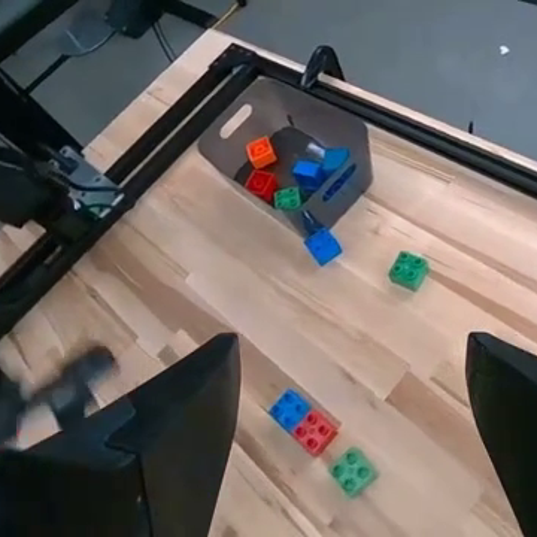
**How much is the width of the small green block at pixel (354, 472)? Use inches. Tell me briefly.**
1.3 inches

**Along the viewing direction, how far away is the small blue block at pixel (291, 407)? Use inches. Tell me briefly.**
Approximately 19.2 inches.

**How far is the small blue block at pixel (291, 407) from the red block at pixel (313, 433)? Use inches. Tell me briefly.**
Somewhere around 1.3 inches.

